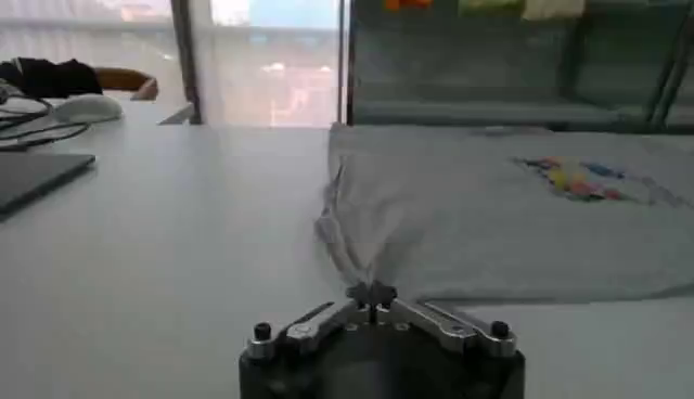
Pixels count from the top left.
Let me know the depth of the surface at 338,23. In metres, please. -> It's about 1.529 metres away.
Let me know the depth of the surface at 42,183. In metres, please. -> It's about 0.375 metres away.
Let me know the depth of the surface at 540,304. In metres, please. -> It's about 0.240 metres away.
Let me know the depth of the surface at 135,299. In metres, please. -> It's about 0.241 metres away.
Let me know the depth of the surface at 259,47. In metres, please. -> It's about 1.617 metres away.
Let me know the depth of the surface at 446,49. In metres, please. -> It's about 1.435 metres away.
